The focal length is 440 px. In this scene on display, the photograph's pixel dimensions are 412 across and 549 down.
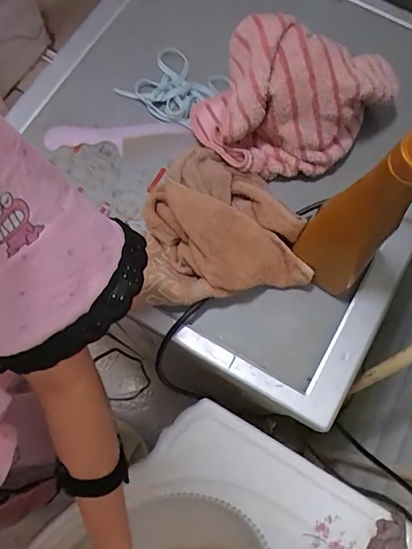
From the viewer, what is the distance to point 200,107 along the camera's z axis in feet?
1.999

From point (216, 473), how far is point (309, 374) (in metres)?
0.205

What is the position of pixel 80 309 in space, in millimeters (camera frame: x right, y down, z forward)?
(-92, 25, 323)

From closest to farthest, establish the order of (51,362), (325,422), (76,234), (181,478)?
1. (76,234)
2. (51,362)
3. (325,422)
4. (181,478)

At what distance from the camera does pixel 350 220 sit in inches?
17.07

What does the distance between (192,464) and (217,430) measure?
2.20 inches

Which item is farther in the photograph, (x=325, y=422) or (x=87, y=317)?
(x=325, y=422)

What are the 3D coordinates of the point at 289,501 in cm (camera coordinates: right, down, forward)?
(11.3, 30.7, 59.4)

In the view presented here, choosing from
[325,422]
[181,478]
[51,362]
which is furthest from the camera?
[181,478]

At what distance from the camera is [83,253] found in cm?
31.3

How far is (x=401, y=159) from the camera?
0.330 meters

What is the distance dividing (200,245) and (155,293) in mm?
75

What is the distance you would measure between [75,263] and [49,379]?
128 mm

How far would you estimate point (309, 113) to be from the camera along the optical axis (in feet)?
1.740

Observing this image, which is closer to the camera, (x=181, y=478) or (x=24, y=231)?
(x=24, y=231)

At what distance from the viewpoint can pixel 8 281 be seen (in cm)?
28.6

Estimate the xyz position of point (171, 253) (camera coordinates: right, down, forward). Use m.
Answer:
(-0.043, -0.026, 0.544)

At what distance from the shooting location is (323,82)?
509 mm

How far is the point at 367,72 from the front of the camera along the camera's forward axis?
1.737ft

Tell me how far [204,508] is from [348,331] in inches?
12.42

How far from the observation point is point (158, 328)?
526 mm

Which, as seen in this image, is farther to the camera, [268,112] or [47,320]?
[268,112]

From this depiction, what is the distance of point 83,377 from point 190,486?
0.295 meters
